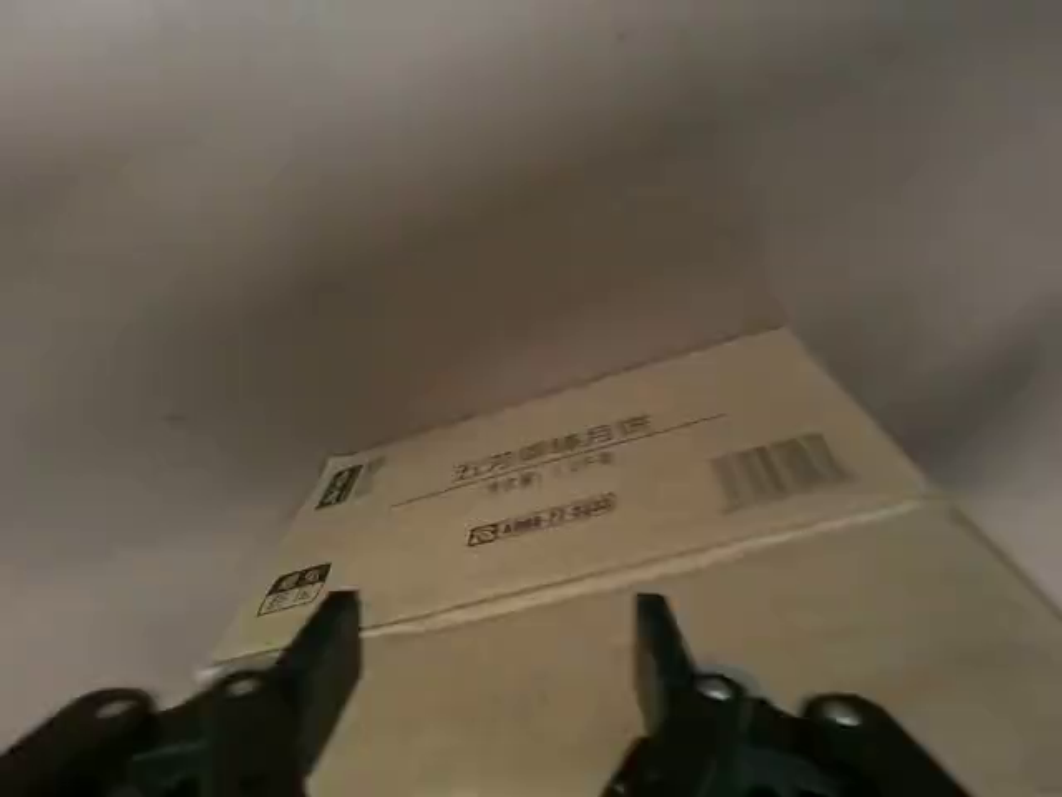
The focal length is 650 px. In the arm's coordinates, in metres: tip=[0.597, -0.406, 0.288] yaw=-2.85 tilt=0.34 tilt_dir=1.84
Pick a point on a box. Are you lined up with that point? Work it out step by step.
Box: pixel (717, 480)
Spot straight below the gripper: (530, 286)
Error right in the image: about 0.091 m
Error up in the image: about -0.052 m
Image right, in the arm's axes = (cos(yaw), sin(yaw)) = (cos(-2.85), sin(-2.85)) = (-0.958, -0.287)
Image up, in the arm's axes = (-sin(yaw), cos(yaw)) = (0.287, -0.958)
Move = error right * image right + error up * image up = 0.091 * (-0.958, -0.287) + (-0.052) * (0.287, -0.958) = (-0.102, 0.024) m
New position = tip + move = (0.597, -0.406) + (-0.102, 0.024) = (0.495, -0.382) m
Length of the move = sqrt((-0.102)^2 + 0.024^2) = 0.105 m
Lined up (within 0.02 m)? 0.105 >= 0.02, so no
